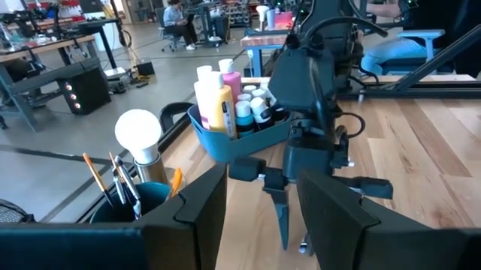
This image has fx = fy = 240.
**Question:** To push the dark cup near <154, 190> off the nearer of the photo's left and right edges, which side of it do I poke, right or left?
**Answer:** Right

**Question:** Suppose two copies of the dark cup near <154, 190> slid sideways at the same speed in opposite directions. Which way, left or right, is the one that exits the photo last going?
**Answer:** Right

